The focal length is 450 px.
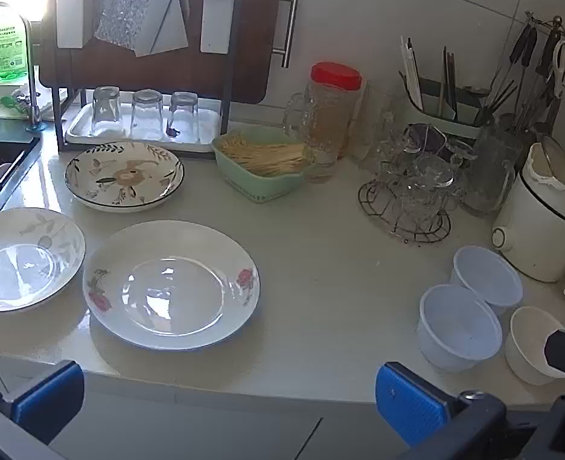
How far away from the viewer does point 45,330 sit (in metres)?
0.454

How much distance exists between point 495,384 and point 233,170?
0.482 meters

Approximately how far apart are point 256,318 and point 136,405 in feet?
0.572

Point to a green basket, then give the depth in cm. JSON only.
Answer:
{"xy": [259, 165], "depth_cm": 69.6}

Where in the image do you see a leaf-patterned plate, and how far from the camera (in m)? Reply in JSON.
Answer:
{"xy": [15, 259], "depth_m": 0.525}

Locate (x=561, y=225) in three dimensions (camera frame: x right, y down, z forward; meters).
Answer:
(0.449, -0.016, 0.633)

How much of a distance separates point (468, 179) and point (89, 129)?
0.717 m

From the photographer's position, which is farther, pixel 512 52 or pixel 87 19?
pixel 512 52

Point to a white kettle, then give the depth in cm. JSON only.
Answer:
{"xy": [552, 220], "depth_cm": 63.8}

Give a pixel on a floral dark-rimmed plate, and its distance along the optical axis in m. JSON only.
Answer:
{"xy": [125, 176], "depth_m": 0.697}

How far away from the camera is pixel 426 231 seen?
2.417 feet

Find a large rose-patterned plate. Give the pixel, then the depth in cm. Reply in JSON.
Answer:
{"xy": [172, 292], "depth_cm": 53.2}

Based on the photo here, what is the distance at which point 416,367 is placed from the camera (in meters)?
0.523

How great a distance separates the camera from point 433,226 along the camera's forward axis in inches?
29.78

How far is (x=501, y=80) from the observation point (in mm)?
809

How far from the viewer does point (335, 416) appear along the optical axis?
19.47 inches

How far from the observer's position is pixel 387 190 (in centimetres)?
81.4

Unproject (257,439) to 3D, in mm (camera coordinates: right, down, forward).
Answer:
(-28, 265, 540)

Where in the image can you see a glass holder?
(410, 202)

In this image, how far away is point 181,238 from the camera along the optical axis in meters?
0.576

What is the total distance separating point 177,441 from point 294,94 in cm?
59.3

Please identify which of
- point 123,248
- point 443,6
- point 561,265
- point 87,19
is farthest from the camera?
point 443,6
